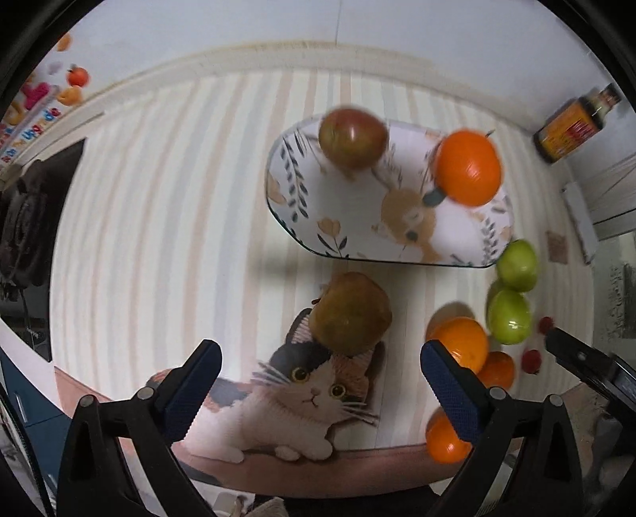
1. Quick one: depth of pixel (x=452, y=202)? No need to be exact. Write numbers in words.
Twenty-four centimetres
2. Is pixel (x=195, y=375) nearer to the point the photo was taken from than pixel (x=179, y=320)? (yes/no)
Yes
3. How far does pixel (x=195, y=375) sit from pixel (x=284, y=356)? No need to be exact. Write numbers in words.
Fifteen centimetres
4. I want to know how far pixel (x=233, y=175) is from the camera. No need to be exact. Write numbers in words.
Twenty-four centimetres
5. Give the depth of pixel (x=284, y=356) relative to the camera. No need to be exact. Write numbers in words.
Twenty-two centimetres
